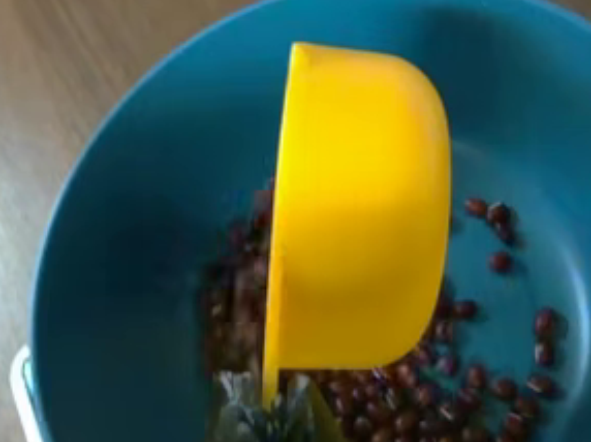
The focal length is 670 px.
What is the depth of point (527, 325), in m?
0.199
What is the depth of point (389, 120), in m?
0.109
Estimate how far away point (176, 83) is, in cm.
20.8
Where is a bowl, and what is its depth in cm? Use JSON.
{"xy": [583, 145], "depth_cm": 18.6}
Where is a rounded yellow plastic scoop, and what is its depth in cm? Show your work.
Pixel: (362, 182)
Edge pixels: (350, 366), (373, 55)
Apparent size = sqrt((373 - 350)**2 + (366 - 55)**2) = 312 px
Real size ~ 5.3 cm
Distance = focal length * real size / apparent size = 670 * 5.3 / 312 = 11.4 cm
